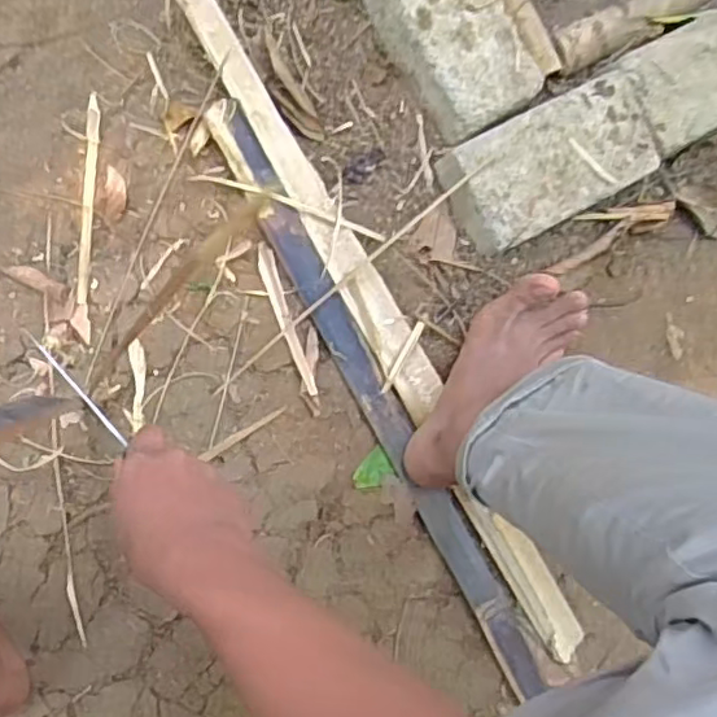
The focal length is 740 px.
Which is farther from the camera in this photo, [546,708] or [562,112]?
[562,112]

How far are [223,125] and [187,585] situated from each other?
0.473 m

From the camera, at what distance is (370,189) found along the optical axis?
0.743 metres

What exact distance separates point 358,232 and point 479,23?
0.224 meters

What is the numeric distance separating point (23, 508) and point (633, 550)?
1.620 feet

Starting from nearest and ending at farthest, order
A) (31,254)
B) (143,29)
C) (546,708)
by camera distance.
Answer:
(546,708)
(31,254)
(143,29)

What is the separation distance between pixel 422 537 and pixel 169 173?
0.427 m

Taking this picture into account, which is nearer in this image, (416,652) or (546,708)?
(546,708)

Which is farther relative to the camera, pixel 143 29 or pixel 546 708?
pixel 143 29

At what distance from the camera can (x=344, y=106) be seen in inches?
29.65

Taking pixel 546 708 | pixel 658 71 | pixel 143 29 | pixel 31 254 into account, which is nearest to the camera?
pixel 546 708

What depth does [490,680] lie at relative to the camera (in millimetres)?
708

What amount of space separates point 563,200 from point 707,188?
0.757 ft

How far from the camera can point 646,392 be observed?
51.8 centimetres

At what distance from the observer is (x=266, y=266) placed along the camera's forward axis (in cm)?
70.6

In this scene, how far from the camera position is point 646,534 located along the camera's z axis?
16.16 inches

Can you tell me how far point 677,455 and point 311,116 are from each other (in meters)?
0.480

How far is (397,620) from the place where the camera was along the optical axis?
2.279ft

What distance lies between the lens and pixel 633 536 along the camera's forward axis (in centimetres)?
41.9

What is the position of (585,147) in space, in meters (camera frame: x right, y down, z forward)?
(0.220, -0.205, 0.773)

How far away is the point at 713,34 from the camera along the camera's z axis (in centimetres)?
84.0

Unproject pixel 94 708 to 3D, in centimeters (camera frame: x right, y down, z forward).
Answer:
(-23.5, 31.1, 61.1)

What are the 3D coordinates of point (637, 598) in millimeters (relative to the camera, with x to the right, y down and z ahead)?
(149, 130, 403)
